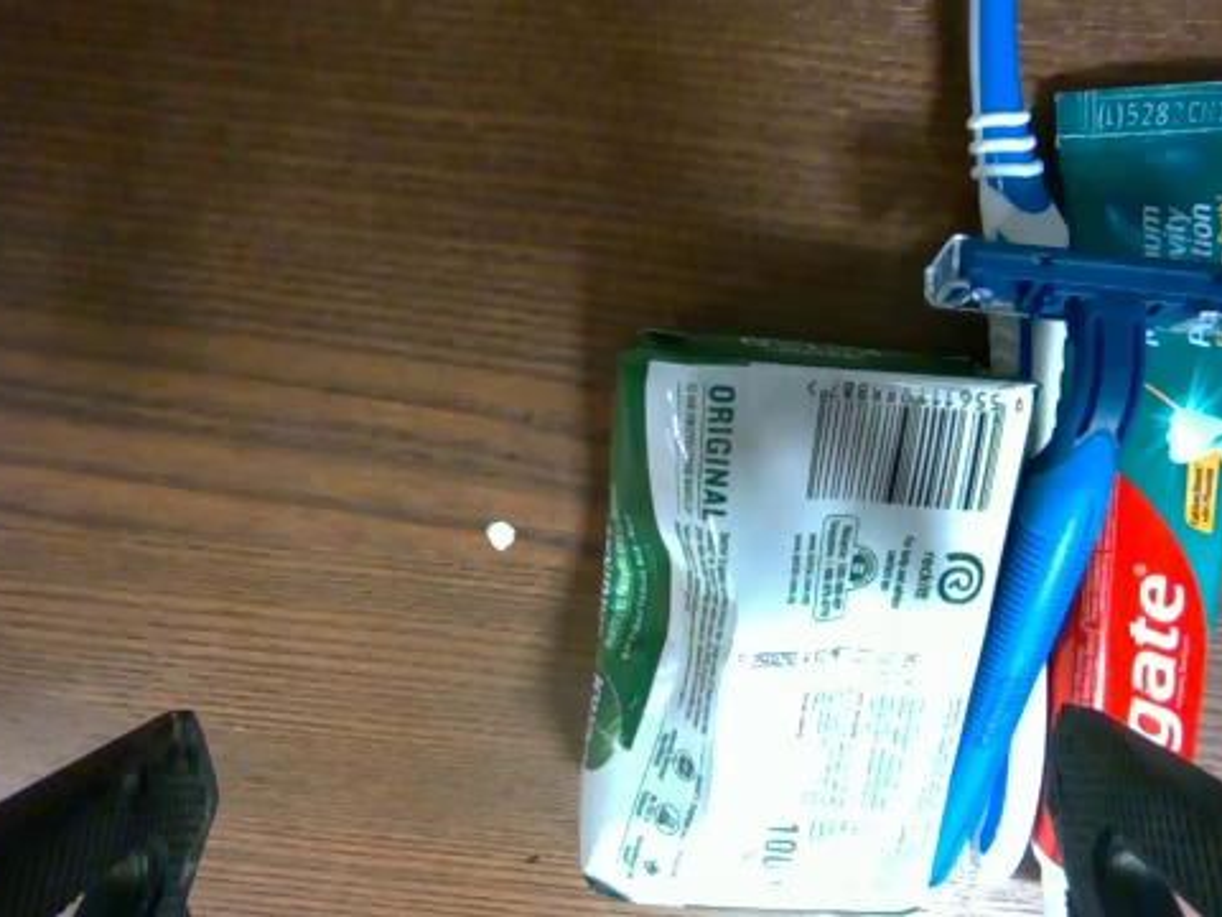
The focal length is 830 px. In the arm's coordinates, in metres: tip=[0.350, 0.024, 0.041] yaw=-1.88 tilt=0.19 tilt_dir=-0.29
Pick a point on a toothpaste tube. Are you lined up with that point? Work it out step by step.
Toothpaste tube: at (1179, 154)
Where the gripper would land: (610, 626)
Error right in the picture ≈ 0.082 m
Error up in the picture ≈ 0.071 m
Picture right, in the arm's axes = (cos(yaw), sin(yaw)) = (cos(-1.88), sin(-1.88)) = (-0.304, -0.953)
Picture up, in the arm's axes = (-sin(yaw), cos(yaw)) = (0.953, -0.304)
Move = error right · picture right + error up · picture up = 0.082 · (-0.304, -0.953) + 0.071 · (0.953, -0.304) = (0.043, -0.100) m
Target = tip + move = (0.350, 0.024) + (0.043, -0.100) = (0.393, -0.076) m
Length of the move = √(0.043² + (-0.100)²) = 0.109 m
Lined up (within 0.02 m)? 0.109 ≥ 0.02, so no
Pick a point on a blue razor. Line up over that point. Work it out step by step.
Blue razor: at (1121, 296)
Where the gripper would land: (610, 626)
Error right in the picture ≈ 0.067 m
Error up in the picture ≈ 0.052 m
Picture right, in the arm's axes = (cos(yaw), sin(yaw)) = (cos(-1.88), sin(-1.88)) = (-0.304, -0.953)
Picture up, in the arm's axes = (-sin(yaw), cos(yaw)) = (0.953, -0.304)
Move = error right · picture right + error up · picture up = 0.067 · (-0.304, -0.953) + 0.052 · (0.953, -0.304) = (0.029, -0.080) m
Target = tip + move = (0.350, 0.024) + (0.029, -0.080) = (0.379, -0.056) m
Length of the move = √(0.029² + (-0.080)²) = 0.085 m
Lined up already (within 0.02 m)? 0.085 ≥ 0.02, so no
